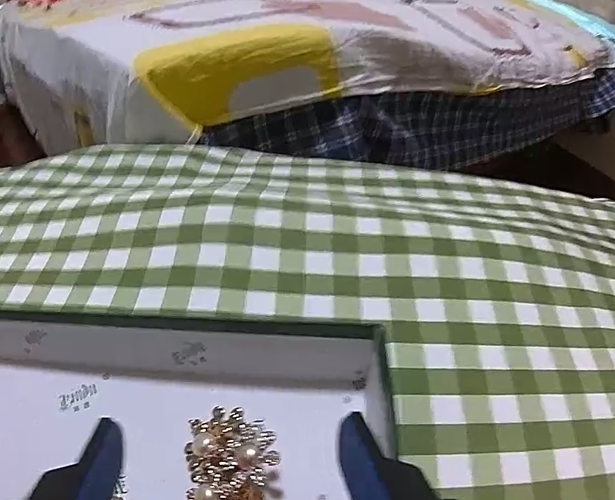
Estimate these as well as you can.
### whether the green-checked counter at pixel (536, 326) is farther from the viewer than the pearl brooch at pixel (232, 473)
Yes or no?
Yes.

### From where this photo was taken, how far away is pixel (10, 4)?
152.5 cm.

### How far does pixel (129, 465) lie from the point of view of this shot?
14.9 cm.

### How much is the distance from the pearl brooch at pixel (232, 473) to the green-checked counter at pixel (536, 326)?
17.1 cm.

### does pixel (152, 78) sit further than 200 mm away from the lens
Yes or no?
Yes.

